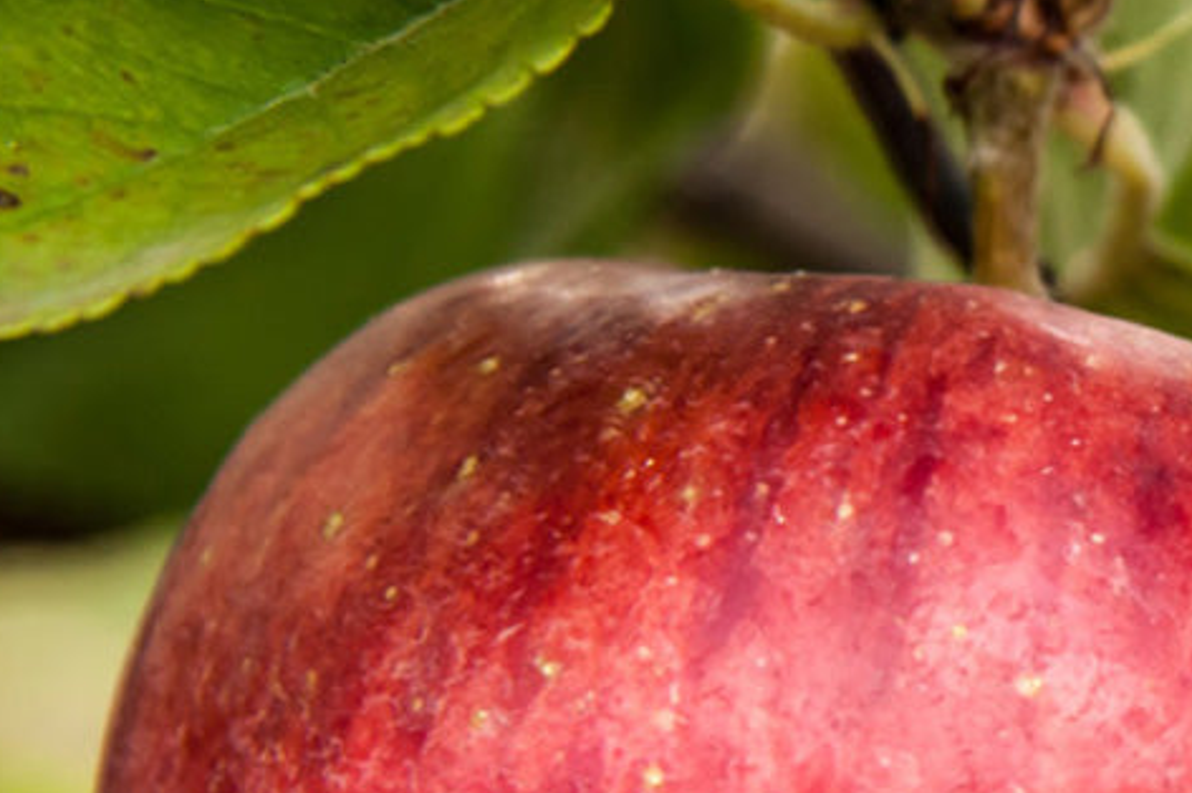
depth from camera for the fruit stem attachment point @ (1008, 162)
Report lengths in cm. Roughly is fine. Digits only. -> 21
